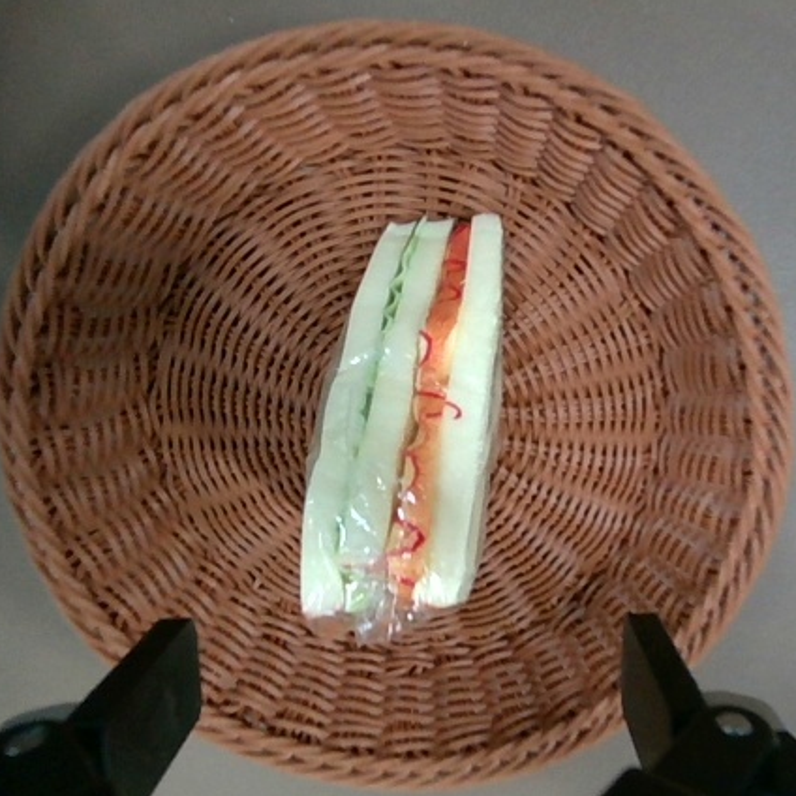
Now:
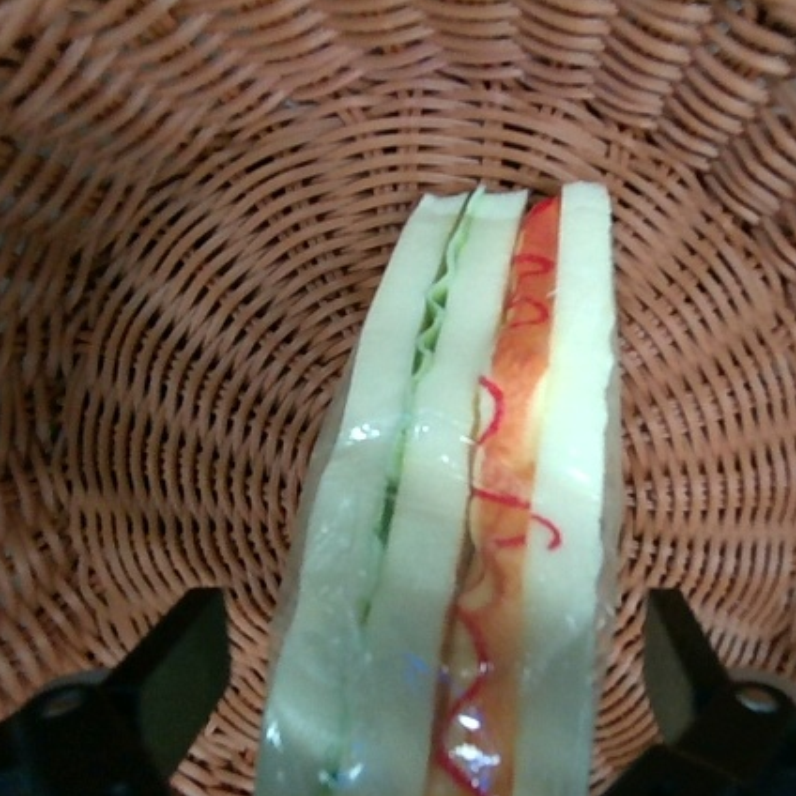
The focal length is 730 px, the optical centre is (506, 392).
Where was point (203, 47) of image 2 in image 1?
[251, 138]
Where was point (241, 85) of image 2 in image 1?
[273, 157]
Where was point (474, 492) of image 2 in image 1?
[415, 392]
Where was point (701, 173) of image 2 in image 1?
[567, 203]
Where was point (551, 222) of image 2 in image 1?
[465, 239]
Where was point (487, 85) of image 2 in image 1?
[428, 152]
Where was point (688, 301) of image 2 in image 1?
[561, 286]
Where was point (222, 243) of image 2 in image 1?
[261, 256]
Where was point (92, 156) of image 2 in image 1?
[181, 204]
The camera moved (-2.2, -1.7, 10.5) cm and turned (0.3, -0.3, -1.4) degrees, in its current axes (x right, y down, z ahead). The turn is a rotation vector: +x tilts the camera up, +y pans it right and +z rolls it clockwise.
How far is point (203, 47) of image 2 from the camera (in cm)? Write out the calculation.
Match in image 1: (251, 138)
Lens distortion: small
Without the rotation = (251, 138) rotated by (-0.3, 0.3, 1.4) degrees = (262, 137)
Parallax in y = 137 - 47 = 90 px
Pixels from centre = 137 - 392 = -255 px
Depth = (focal length * move down - pixels from centre * move ahead) / parallax = (730 * (-1.7) - (-255) * 10.5) / 90 = (-1241 - (-2677.5)) / 90 = 1436.5 / 90 = 16.0 cm
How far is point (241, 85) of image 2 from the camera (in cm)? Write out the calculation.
Match in image 1: (273, 157)
Lens distortion: small
Without the rotation = (273, 157) rotated by (-0.3, 0.3, 1.4) degrees = (283, 156)
Parallax in y = 156 - 85 = 71 px
Pixels from centre = 156 - 392 = -236 px
Depth = (focal length * move down - pixels from centre * move ahead) / parallax = (730 * (-1.7) - (-236) * 10.5) / 71 = (-1241 - (-2478)) / 71 = 1237 / 71 = 17.4 cm
